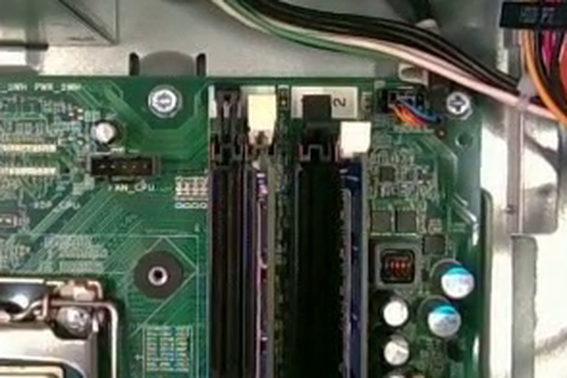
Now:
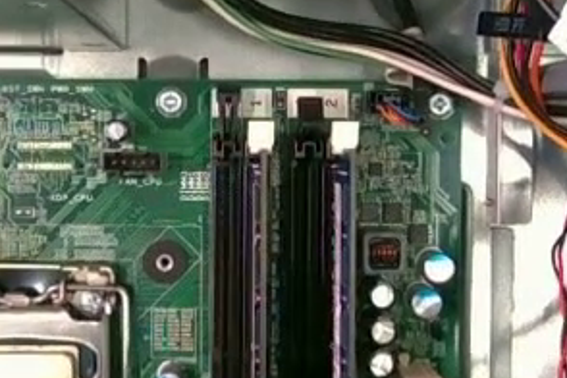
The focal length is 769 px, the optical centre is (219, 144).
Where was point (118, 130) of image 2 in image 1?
[107, 131]
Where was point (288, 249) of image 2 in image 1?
[292, 261]
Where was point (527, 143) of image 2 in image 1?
[552, 146]
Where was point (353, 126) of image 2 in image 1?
[364, 127]
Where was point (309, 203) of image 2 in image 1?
[315, 211]
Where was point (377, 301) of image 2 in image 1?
[389, 319]
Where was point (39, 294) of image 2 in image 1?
[21, 310]
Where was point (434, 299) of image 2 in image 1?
[452, 316]
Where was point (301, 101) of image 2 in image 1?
[307, 99]
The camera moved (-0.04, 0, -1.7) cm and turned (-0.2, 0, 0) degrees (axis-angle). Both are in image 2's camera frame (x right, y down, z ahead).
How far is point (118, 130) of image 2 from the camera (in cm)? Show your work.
Match in image 1: (107, 131)
Lens distortion: small
With the camera's turn undone = (107, 131) rotated by (0.2, 0, 0) degrees = (107, 128)
Parallax in x = 107 − 118 = -11 px
Pixels from centre = 107 − 219 = -112 px
Depth = (focal length × move right − pixels from centre × move ahead) / parallax = (769 × (-0.04) − (-112) × (-1.7)) / (-11) = (-30.76 − 190.4) / (-11) = -221.16 / (-11) = 20.1 cm
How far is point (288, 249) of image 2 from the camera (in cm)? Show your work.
Match in image 1: (292, 261)
Lens distortion: small
With the camera's turn undone = (292, 261) rotated by (0.2, 0, 0) degrees = (292, 258)
Parallax in y = 258 − 249 = 9 px, too small to triangulate
Depth ≈ 20.1 cm
